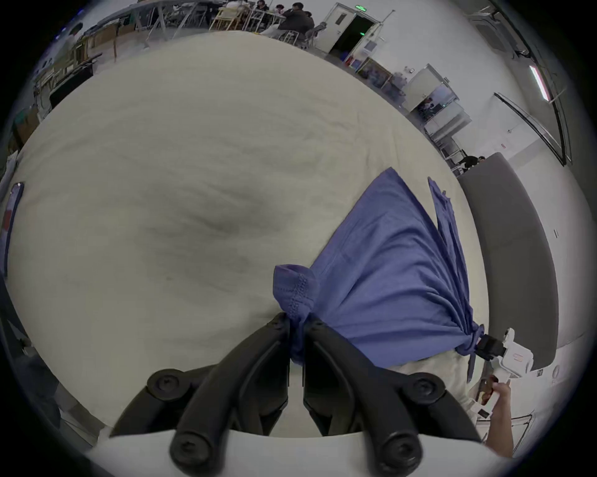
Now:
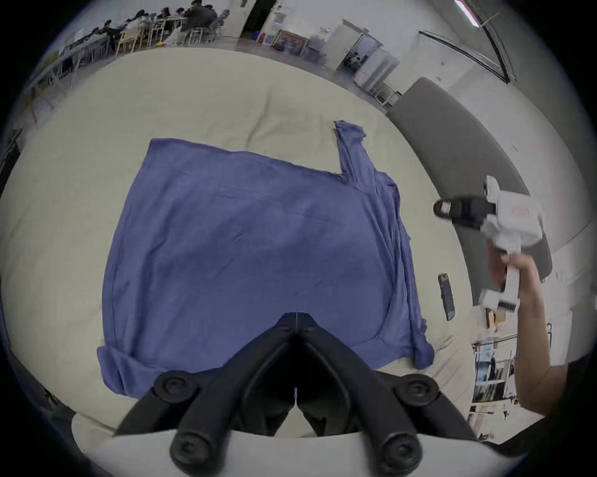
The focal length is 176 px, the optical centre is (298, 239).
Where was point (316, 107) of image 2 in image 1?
[423, 166]
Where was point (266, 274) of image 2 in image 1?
[402, 321]
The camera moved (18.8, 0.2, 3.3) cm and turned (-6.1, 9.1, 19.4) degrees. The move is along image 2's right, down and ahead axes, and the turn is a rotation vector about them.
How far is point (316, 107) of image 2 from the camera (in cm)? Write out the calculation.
Same point in image 1: (423, 166)
Lens distortion: too large to triangulate
Depth by eye ≈ 48.9 cm
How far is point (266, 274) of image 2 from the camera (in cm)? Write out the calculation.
Same point in image 1: (402, 321)
Lens distortion: too large to triangulate
Depth by eye ≈ 21.6 cm
